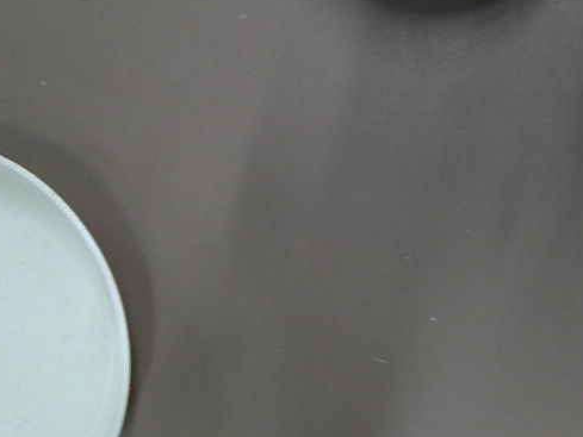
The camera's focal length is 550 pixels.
How far off is point column 273, row 375 from whoever took this picture in centimetres?
Approximately 26.3 cm

Depth to point column 525, row 68, please. In centimetres, please.
Approximately 25.1 cm

How far back from the lens is point column 497, row 105 in centimetres?
Approximately 25.2 cm

How far from point column 218, row 339 is point column 66, row 207 in centimetres?
Approximately 9.4 cm

From this vantage point, how far off is point column 122, row 436 in centimetres?
Approximately 27.4 cm

Please report the distance between the lens and point column 514, row 172. In centimetres, please.
Approximately 25.0 cm

